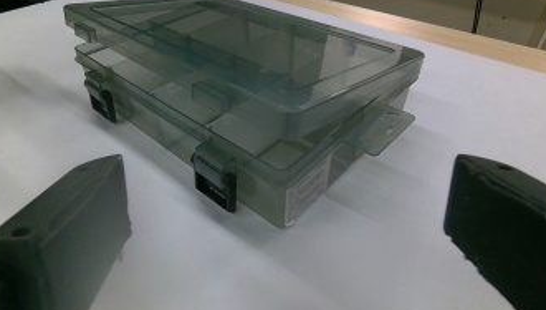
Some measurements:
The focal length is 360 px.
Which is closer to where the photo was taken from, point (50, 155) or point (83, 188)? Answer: point (83, 188)
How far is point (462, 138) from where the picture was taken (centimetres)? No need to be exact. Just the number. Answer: 23
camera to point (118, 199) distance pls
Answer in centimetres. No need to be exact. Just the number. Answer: 9
